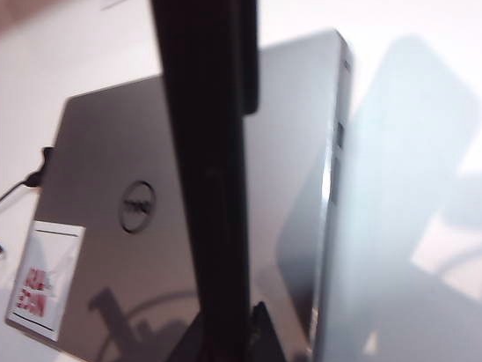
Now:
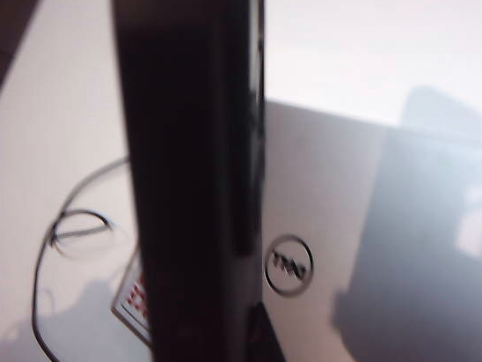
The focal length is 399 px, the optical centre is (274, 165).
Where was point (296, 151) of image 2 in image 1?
[134, 113]
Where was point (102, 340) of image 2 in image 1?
[8, 361]
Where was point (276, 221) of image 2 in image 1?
[125, 175]
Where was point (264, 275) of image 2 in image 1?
[120, 224]
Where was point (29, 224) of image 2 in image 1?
out of view
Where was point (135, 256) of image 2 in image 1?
[24, 267]
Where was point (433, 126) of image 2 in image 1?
hidden
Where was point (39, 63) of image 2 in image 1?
out of view
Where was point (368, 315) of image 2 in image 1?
hidden
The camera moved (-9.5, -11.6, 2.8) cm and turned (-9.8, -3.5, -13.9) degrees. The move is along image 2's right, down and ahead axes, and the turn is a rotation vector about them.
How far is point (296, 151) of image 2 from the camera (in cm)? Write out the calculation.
In image 1: (134, 113)
Lens distortion: small
With the camera's turn undone = (134, 113) rotated by (9.8, 3.5, 13.9) degrees = (180, 13)
Parallax in y = 13 - 151 = -138 px
Pixels from centre = 13 - 165 = -152 px
Depth = (focal length × move down - pixels from centre × move ahead) / parallax = (399 × (-11.6) - (-152) × 2.8) / (-138) = (-4628.4 - (-425.6)) / (-138) = -4202.8 / (-138) = 30.5 cm
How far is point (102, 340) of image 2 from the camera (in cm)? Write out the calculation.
In image 1: (8, 361)
Lens distortion: small
With the camera's turn undone = (8, 361) rotated by (9.8, 3.5, 13.9) degrees = (27, 218)
Parallax in y = 218 - 340 = -122 px
Pixels from centre = 218 - 165 = 53 px
Depth = (focal length × move down - pixels from centre × move ahead) / parallax = (399 × (-11.6) - 53 × 2.8) / (-122) = (-4628.4 - 148.4) / (-122) = -4776.8 / (-122) = 39.2 cm
